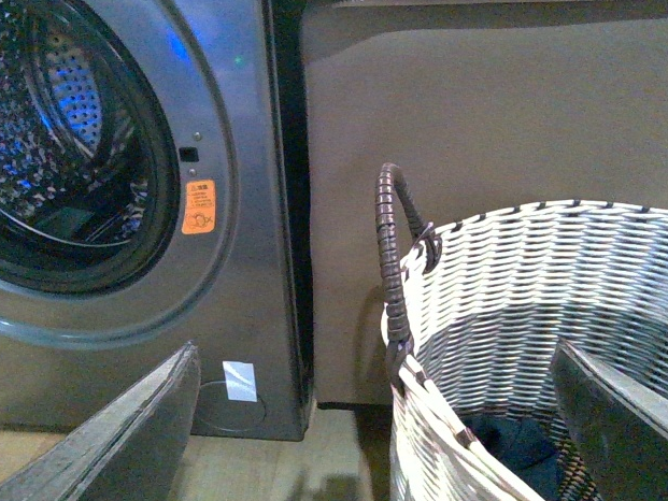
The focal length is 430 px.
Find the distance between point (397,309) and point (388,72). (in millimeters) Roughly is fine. about 256mm
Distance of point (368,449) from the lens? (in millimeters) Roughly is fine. about 652mm
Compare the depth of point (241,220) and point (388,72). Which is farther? point (241,220)
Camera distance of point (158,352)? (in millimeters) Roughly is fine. about 564mm
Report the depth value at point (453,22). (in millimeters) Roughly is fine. about 369mm
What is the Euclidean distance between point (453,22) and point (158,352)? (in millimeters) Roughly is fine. about 511mm
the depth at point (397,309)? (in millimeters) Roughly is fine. about 223mm
